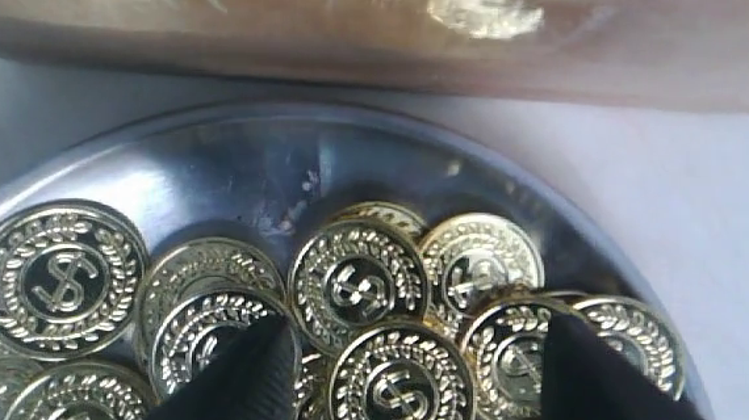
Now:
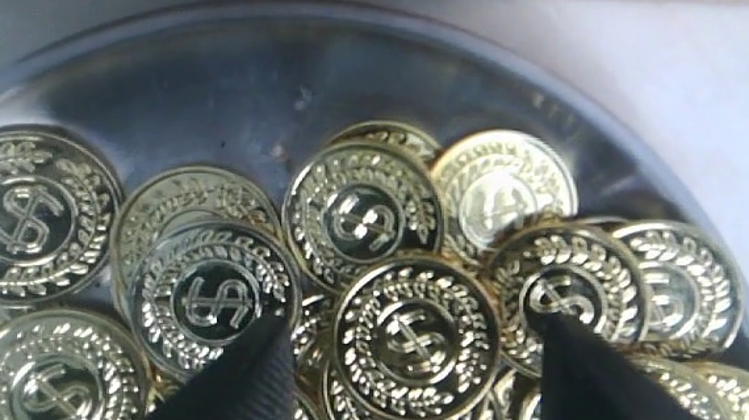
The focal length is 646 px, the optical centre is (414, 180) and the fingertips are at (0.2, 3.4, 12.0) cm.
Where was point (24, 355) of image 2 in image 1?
[54, 402]
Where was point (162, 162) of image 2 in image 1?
[186, 233]
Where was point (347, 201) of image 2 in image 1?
[345, 271]
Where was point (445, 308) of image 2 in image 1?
[427, 368]
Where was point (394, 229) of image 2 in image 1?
[385, 296]
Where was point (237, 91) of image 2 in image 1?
[253, 173]
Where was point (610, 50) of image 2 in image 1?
[573, 147]
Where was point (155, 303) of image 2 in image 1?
[173, 359]
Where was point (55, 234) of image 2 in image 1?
[89, 295]
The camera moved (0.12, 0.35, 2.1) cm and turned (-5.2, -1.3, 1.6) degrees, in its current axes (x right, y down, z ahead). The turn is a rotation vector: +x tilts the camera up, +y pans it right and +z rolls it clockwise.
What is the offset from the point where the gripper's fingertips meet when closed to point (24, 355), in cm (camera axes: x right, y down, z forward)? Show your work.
Same point in image 1: (54, 402)
Lens distortion: small
Corrected for the turn = (54, 402) rotated by (5.2, 1.3, -1.6) degrees = (88, 345)
Disparity in x = 88 - 24 = 64 px
Pixels from centre = 88 - 414 = -326 px
Depth = (focal length * move right - pixels from centre * move ahead) / disparity = (646 * 0.12 - (-326) * 2.1) / 64 = (77.52 - (-684.6)) / 64 = 762.12 / 64 = 11.9 cm
Right of the camera = (x - centre x) * depth / focal length = (24 - 414) * 11.9 / 646 = -7.2 cm
Down from the camera = (y - centre y) * depth / focal length = (355 - 180) * 11.9 / 646 = 3.2 cm
From the fingertips = (right, down, depth) - fingertips = (-7.2, 3.2, 11.9) - (0.2, 3.4, 12.0) = (-7.4, -0.2, -0.1) cm
Is that point where the fingertips would close? no
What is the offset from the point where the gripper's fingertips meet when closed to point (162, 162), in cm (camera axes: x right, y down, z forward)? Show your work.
Same point in image 1: (186, 233)
Lens distortion: small
Corrected for the turn = (186, 233) rotated by (5.2, 1.3, -1.6) degrees = (204, 180)
Disparity in x = 204 - 162 = 42 px
Pixels from centre = 204 - 414 = -210 px
Depth = (focal length * move right - pixels from centre * move ahead) / disparity = (646 * 0.12 - (-210) * 2.1) / 42 = (77.52 - (-441)) / 42 = 518.52 / 42 = 12.3 cm
Right of the camera = (x - centre x) * depth / focal length = (162 - 414) * 12.3 / 646 = -4.8 cm
Down from the camera = (y - centre y) * depth / focal length = (162 - 180) * 12.3 / 646 = -0.3 cm
From the fingertips = (right, down, depth) - fingertips = (-4.8, -0.3, 12.3) - (0.2, 3.4, 12.0) = (-5.0, -3.7, 0.3) cm
Is that point where the fingertips would close? no
